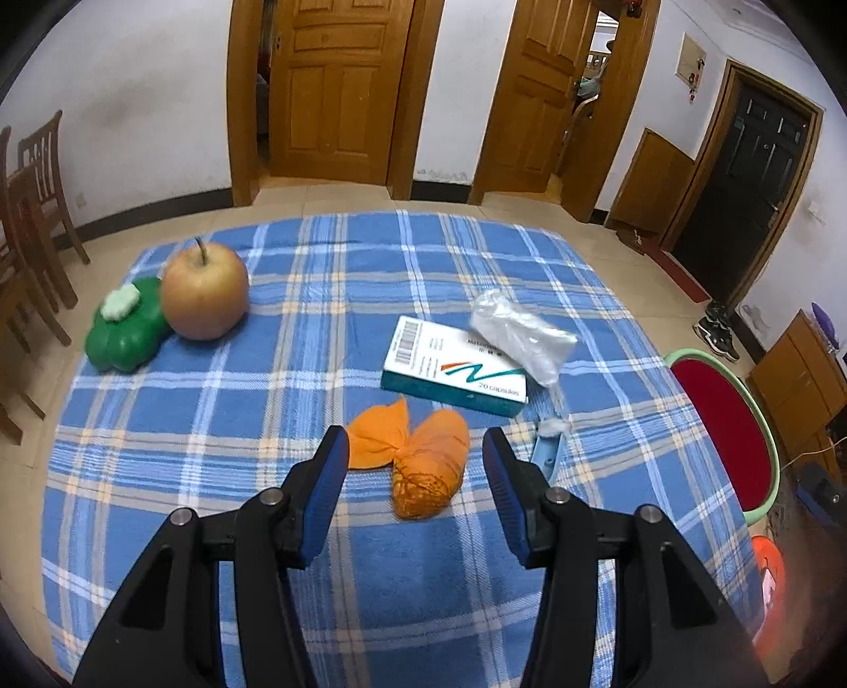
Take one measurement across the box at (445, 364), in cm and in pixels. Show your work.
Actual size ≈ 8.8 cm
Opposite edges: (388, 351), (526, 383)
Apparent size = √((526 − 388)² + (383 − 351)²) = 142 px
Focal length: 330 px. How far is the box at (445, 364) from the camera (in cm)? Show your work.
Depth = focal length × actual size ÷ apparent size = 330 × 8.8 ÷ 142 = 20.5 cm
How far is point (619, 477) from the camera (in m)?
0.18
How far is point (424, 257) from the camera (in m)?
0.30
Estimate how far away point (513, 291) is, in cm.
29.1
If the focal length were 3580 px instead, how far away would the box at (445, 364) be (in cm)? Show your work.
Depth = focal length × actual size ÷ apparent size = 3580 × 8.8 ÷ 142 = 221.9 cm
